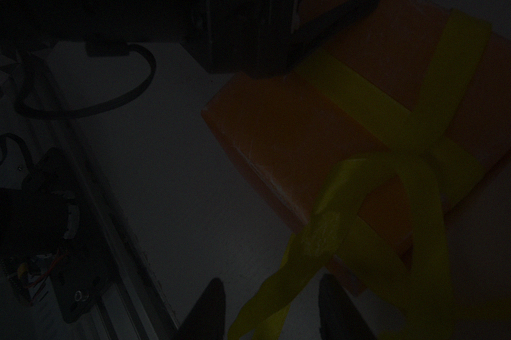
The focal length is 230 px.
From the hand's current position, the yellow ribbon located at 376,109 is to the right.
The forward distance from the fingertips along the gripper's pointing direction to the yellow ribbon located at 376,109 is 5 cm.
